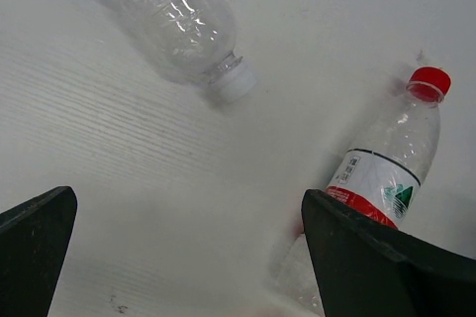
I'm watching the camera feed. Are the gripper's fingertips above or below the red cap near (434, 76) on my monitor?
Below
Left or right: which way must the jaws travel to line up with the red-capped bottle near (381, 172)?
Right
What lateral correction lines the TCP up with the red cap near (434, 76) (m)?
0.202 meters right
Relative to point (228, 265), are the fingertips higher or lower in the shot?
Higher
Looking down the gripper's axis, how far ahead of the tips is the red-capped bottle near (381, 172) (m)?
0.091 meters
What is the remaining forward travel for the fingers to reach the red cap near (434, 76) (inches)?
6.9 inches
